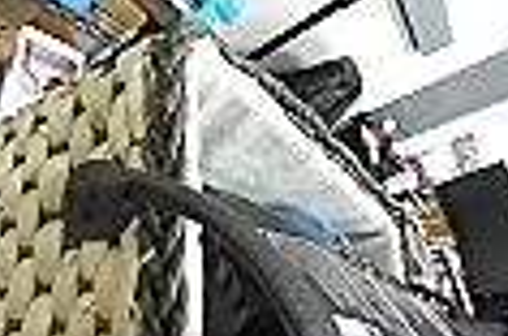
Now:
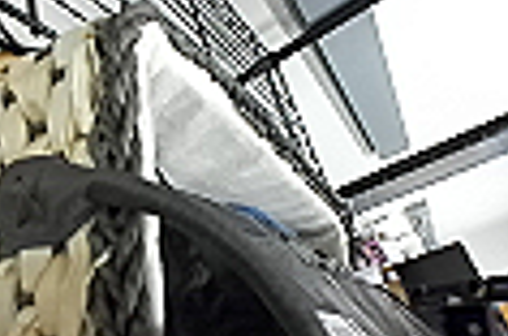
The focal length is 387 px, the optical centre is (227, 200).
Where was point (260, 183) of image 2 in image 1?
[308, 184]
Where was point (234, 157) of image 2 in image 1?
[281, 159]
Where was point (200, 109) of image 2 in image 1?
[247, 115]
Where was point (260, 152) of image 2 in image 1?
[307, 156]
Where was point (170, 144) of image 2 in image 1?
[218, 147]
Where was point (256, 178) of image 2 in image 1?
[303, 180]
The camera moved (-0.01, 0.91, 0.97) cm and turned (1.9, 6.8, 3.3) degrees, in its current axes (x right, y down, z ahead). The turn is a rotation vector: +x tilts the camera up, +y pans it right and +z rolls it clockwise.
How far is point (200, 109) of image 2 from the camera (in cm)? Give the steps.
Match in image 1: (247, 115)
Lens distortion: small
Without the rotation = (247, 115) rotated by (-1.9, -6.8, -3.3) degrees = (197, 129)
Parallax in y = 129 - 109 = 20 px
Pixels from centre = 129 - 200 = -71 px
Depth = (focal length * move down - pixels from centre * move ahead) / parallax = (387 * 0.91 - (-71) * 0.97) / 20 = (352.17 - (-68.87)) / 20 = 421.04 / 20 = 21.1 cm
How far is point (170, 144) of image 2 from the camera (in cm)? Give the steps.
Match in image 1: (218, 147)
Lens distortion: small
Without the rotation = (218, 147) rotated by (-1.9, -6.8, -3.3) degrees = (169, 161)
Parallax in y = 161 - 144 = 17 px
Pixels from centre = 161 - 200 = -39 px
Depth = (focal length * move down - pixels from centre * move ahead) / parallax = (387 * 0.91 - (-39) * 0.97) / 17 = (352.17 - (-37.83)) / 17 = 390 / 17 = 22.9 cm
